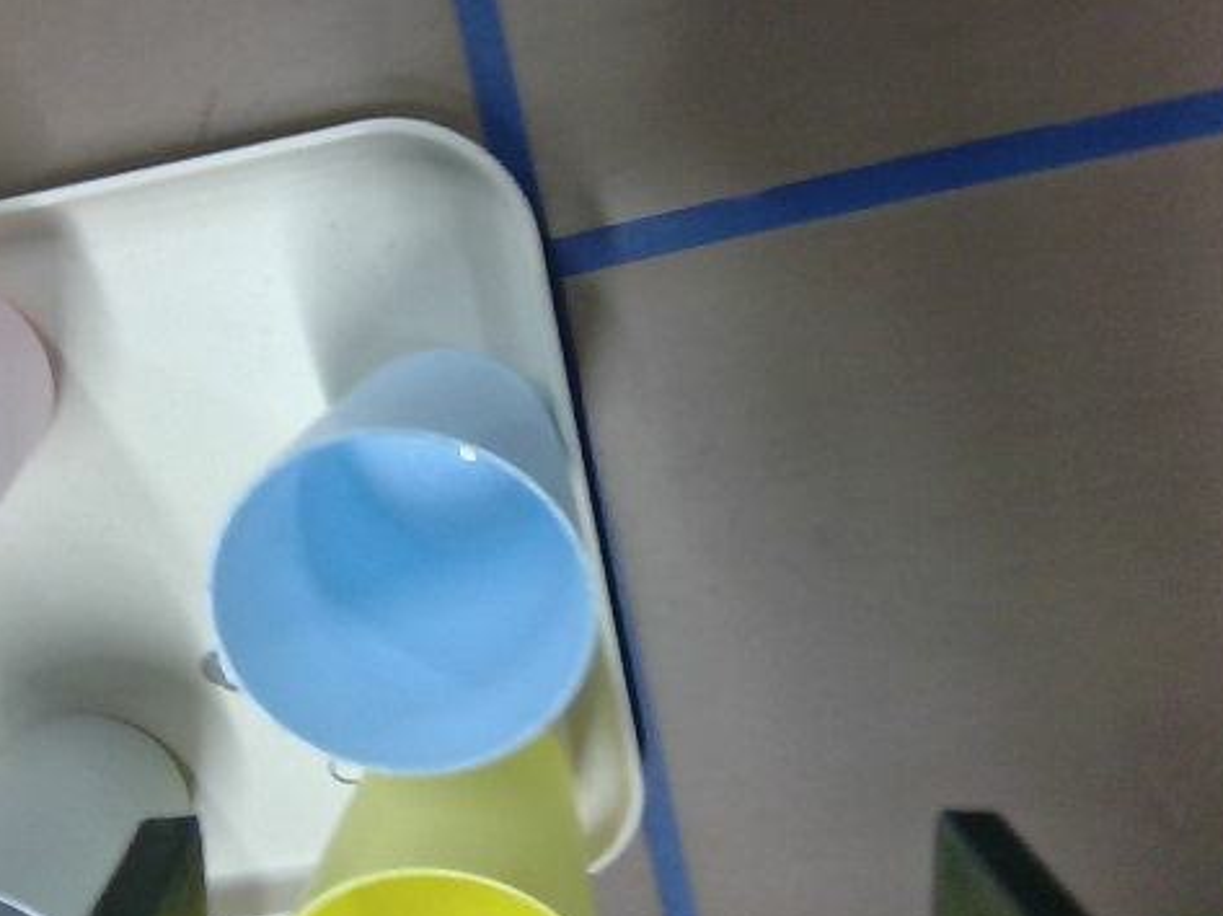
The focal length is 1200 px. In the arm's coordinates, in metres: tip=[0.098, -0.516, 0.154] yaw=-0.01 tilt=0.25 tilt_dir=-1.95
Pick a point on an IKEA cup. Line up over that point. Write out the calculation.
IKEA cup: pixel (451, 904)
Where the gripper would land: (584, 467)
Error right in the image ≈ -0.034 m
Error up in the image ≈ -0.130 m
Image right, in the arm's axes = (cos(yaw), sin(yaw)) = (cos(-0.01), sin(-0.01)) = (1.000, -0.010)
Image up, in the arm's axes = (-sin(yaw), cos(yaw)) = (0.010, 1.000)
Move = error right * image right + error up * image up = -0.034 * (1.000, -0.010) + (-0.130) * (0.010, 1.000) = (-0.035, -0.130) m
Goal = tip + move = (0.098, -0.516) + (-0.035, -0.130) = (0.063, -0.646) m
Length of the move = sqrt((-0.035)^2 + (-0.130)^2) = 0.135 m
Lined up to begin with (within 0.02 m)? 0.135 >= 0.02, so no
